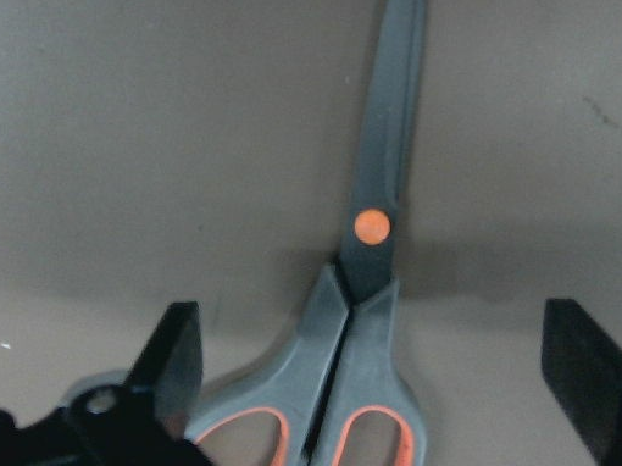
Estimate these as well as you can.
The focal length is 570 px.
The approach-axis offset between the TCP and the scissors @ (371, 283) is 0.6cm.
